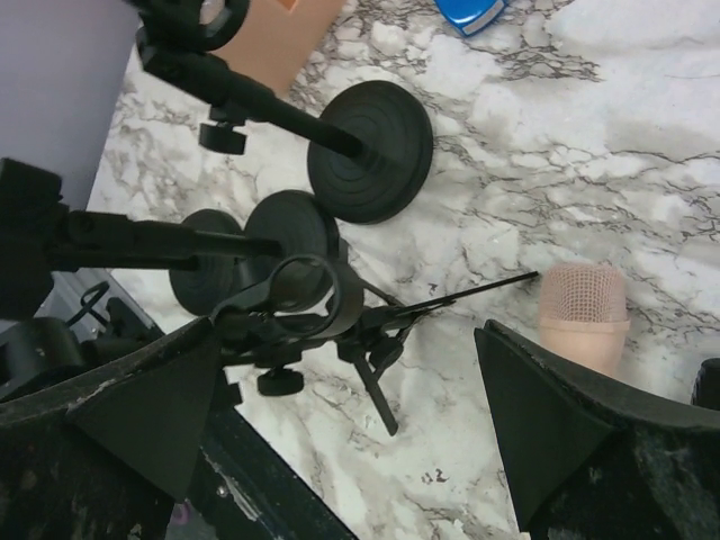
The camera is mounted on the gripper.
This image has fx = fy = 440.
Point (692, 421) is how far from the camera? 6.1 cm
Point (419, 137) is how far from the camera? 31.9 cm
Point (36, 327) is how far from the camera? 42.0 cm
